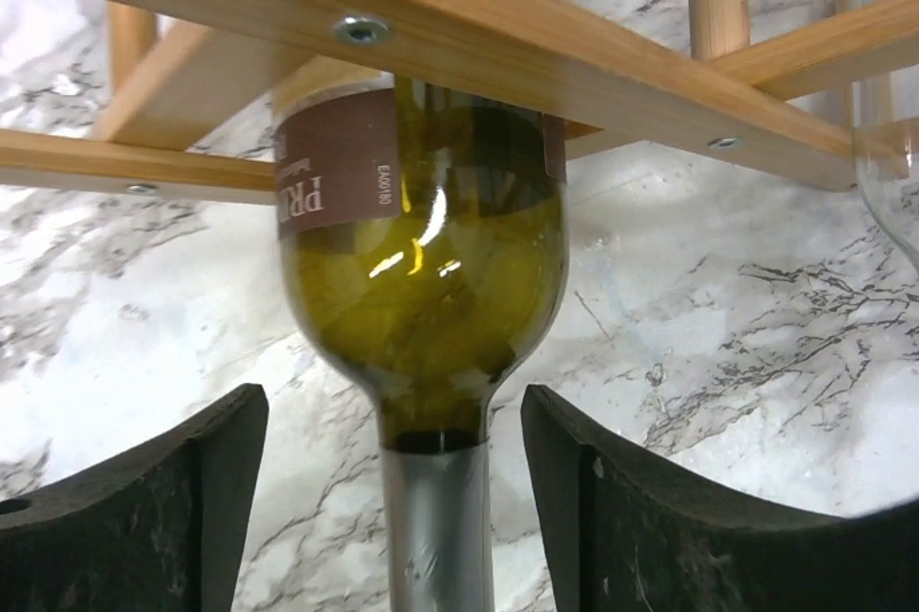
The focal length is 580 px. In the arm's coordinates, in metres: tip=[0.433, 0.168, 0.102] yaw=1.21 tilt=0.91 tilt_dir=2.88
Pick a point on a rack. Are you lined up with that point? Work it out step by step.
Rack: at (632, 93)
Going straight down, the gripper lands at: (396, 398)
Error right in the picture ≈ 0.050 m
Error up in the picture ≈ 0.057 m
Picture right, in the arm's axes = (cos(yaw), sin(yaw)) = (cos(1.21), sin(1.21)) = (0.353, 0.936)
Picture up, in the arm's axes = (-sin(yaw), cos(yaw)) = (-0.936, 0.353)
Move = error right · picture right + error up · picture up = 0.050 · (0.353, 0.936) + 0.057 · (-0.936, 0.353) = (-0.036, 0.067) m
Goal = tip + move = (0.433, 0.168) + (-0.036, 0.067) = (0.397, 0.235) m
Length of the move = √((-0.036)² + 0.067²) = 0.076 m
Lined up (within 0.02 m)? 0.076 ≥ 0.02, so no
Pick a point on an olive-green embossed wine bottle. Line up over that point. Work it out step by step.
Olive-green embossed wine bottle: at (419, 166)
Going straight down, the gripper lands at: (396, 398)
Error right in the picture ≈ 0.012 m
Error up in the picture ≈ 0.046 m
Picture right, in the arm's axes = (cos(yaw), sin(yaw)) = (cos(1.21), sin(1.21)) = (0.353, 0.936)
Picture up, in the arm's axes = (-sin(yaw), cos(yaw)) = (-0.936, 0.353)
Move = error right · picture right + error up · picture up = 0.012 · (0.353, 0.936) + 0.046 · (-0.936, 0.353) = (-0.039, 0.027) m
Goal = tip + move = (0.433, 0.168) + (-0.039, 0.027) = (0.394, 0.195) m
Length of the move = √((-0.039)² + 0.027²) = 0.047 m
Lined up before the move (within 0.02 m)? 0.047 ≥ 0.02, so no
